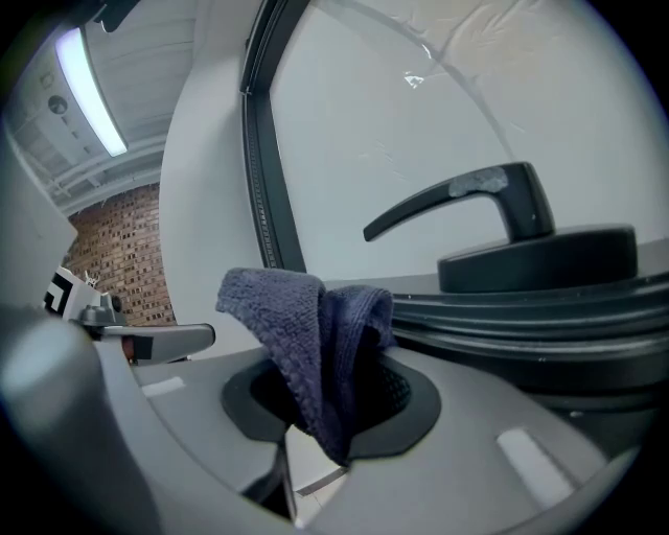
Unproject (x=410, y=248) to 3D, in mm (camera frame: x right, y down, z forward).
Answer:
(77, -17, 151)

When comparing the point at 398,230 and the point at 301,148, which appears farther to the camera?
the point at 301,148

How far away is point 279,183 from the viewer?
15.57 inches

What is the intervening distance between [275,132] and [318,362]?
0.602 metres

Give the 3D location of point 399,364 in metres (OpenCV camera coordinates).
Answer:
(0.033, 0.050, 0.068)

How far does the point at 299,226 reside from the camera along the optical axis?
38.3 cm

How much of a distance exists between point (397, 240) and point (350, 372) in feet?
0.437

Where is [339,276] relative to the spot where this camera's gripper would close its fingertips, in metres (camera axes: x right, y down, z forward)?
(0.016, -0.032, 0.173)

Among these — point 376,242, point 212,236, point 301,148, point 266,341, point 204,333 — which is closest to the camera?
point 266,341

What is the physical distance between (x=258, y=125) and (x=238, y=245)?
15.25 inches

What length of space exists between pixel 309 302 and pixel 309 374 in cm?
3.5

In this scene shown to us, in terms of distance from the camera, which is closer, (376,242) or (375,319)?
(375,319)

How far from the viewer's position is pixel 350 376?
7.9cm

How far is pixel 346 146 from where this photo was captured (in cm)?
18.5

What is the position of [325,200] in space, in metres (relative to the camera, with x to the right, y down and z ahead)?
(-0.015, -0.110, 0.259)

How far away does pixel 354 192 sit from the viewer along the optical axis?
197 mm

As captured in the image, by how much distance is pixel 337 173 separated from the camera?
217 mm

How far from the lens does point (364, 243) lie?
206 millimetres

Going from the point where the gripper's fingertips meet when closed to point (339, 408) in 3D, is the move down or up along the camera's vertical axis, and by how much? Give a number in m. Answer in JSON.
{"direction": "down", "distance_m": 0.036}

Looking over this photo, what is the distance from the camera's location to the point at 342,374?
0.258 ft

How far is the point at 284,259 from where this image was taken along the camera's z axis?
383mm

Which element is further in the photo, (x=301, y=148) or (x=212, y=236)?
(x=212, y=236)

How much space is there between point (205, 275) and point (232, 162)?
0.371 meters

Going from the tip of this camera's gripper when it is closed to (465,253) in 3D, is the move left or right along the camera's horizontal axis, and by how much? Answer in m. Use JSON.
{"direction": "right", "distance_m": 0.078}

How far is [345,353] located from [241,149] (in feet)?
2.143

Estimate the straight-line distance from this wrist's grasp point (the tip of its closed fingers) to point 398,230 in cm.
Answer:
12.7

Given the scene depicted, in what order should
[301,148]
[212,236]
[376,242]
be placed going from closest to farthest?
[376,242]
[301,148]
[212,236]
